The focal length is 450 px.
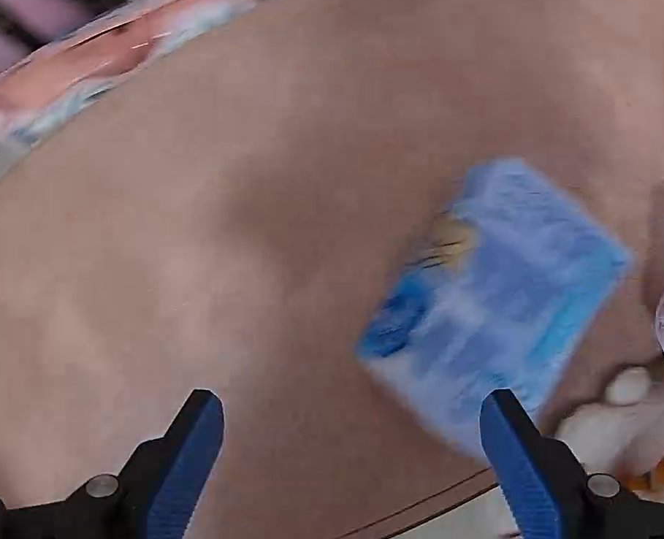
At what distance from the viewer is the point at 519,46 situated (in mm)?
186

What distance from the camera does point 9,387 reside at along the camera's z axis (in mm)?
187

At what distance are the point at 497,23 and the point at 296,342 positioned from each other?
17.9cm

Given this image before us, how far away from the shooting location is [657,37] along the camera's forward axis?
18.4 centimetres

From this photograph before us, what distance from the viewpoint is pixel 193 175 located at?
18.6 cm

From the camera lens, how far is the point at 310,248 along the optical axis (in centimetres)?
18.7

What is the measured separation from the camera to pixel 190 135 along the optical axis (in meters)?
0.186

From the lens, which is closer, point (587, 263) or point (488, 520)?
point (587, 263)

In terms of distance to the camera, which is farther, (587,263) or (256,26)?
(256,26)

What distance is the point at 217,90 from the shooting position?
0.186 m

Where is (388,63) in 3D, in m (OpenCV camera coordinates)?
(0.025, -0.093, 0.186)

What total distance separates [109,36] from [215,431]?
0.675 metres

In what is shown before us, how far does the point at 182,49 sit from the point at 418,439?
211mm

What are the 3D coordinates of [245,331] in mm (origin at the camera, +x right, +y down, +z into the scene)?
(-37, 26, 187)

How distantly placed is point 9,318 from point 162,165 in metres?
0.116

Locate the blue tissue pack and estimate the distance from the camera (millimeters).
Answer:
(493,298), 162 millimeters

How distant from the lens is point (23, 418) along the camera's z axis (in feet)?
0.615
